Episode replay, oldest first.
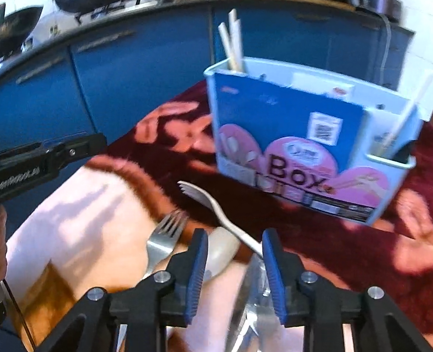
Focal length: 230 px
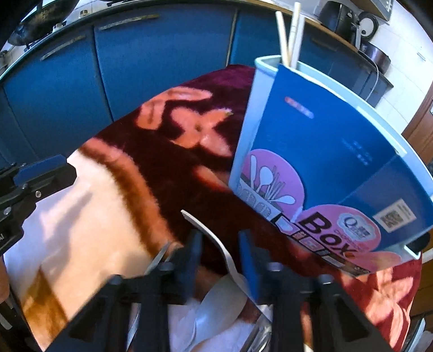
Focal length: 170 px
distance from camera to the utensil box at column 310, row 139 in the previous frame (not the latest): 154 mm
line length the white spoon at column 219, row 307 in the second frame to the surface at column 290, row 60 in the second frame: 180 mm
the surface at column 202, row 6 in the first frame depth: 471 mm
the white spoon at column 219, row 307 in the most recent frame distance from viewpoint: 93 mm
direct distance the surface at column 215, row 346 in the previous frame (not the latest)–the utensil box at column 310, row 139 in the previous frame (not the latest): 163 mm
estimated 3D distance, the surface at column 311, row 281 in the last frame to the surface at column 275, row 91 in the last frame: 93 mm
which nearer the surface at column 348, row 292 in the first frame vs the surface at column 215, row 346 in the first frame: the surface at column 348, row 292 in the first frame
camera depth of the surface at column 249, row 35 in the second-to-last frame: 571 mm
